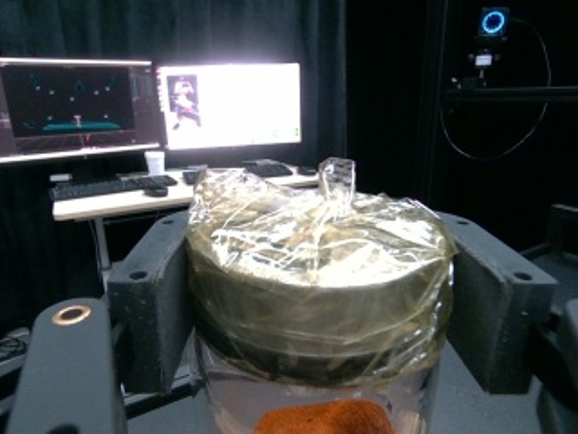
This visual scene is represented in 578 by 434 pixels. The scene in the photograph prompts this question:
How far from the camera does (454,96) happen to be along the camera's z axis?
124.7 centimetres

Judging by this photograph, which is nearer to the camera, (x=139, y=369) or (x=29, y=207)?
(x=139, y=369)

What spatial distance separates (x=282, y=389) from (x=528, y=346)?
0.153 ft

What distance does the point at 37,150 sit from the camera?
1.528 m

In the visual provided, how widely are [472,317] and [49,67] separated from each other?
72.43 inches

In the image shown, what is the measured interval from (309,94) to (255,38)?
0.409 metres

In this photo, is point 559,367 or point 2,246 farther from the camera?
point 2,246

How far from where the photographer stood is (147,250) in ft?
0.265

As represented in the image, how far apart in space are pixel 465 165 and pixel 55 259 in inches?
71.12

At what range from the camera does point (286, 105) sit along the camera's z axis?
192.9 centimetres

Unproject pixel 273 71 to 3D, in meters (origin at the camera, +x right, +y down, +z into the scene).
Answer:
(-0.076, -0.697, 1.879)

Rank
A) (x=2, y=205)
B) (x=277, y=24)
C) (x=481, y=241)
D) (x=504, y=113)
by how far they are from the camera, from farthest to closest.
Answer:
(x=277, y=24)
(x=2, y=205)
(x=504, y=113)
(x=481, y=241)

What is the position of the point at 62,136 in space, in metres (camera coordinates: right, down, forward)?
(-0.937, -0.332, 1.571)

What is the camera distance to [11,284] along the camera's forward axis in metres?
1.743

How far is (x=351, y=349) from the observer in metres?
0.069

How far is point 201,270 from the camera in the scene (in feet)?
0.253

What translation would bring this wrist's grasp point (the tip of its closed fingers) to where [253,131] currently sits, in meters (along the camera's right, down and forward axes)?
(-0.179, -0.428, 1.807)

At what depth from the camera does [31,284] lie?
5.860 feet

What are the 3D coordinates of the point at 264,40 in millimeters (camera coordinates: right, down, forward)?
(-130, -921, 2045)

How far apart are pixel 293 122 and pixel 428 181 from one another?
842 millimetres

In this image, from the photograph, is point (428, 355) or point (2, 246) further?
point (2, 246)

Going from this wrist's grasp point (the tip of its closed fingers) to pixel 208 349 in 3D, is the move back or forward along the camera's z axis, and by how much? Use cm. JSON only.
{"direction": "back", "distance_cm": 3.4}

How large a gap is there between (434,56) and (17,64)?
150.4cm

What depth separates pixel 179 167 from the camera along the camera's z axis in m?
1.899

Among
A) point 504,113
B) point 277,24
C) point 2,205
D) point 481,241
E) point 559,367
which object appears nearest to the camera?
point 559,367

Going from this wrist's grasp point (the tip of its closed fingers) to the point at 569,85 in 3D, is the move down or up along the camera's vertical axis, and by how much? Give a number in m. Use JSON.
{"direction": "up", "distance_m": 0.355}

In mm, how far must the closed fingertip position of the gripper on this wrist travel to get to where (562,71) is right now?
1275
